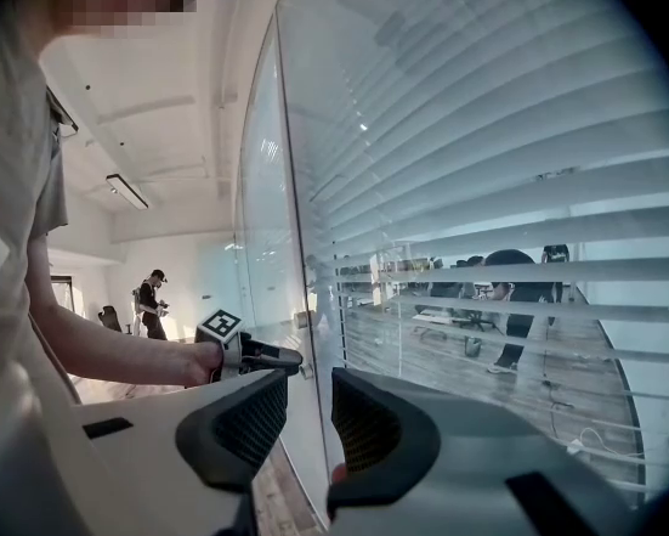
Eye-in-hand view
the spot at (191, 281) rearward offset from the spot at (423, 293) = 3.20 metres
the spot at (288, 359) camera depth = 0.28 metres
viewer distance to the spot at (362, 203) = 0.21 metres
the spot at (177, 237) z distance from camera = 3.30 metres
the spot at (171, 298) distance to camera = 3.08 metres
distance from the spot at (362, 203) to the spot at (171, 298) = 4.63 metres
the spot at (210, 156) depth from viewpoint = 2.39 metres
